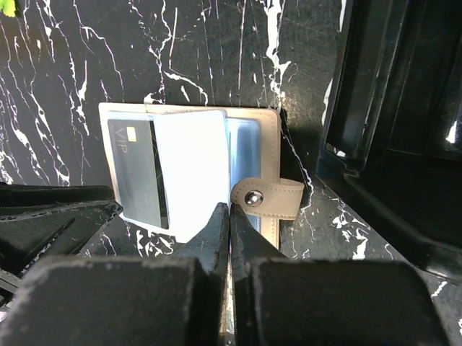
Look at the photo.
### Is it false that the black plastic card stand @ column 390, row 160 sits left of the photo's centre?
yes

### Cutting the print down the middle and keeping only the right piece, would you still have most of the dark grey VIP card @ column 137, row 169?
no

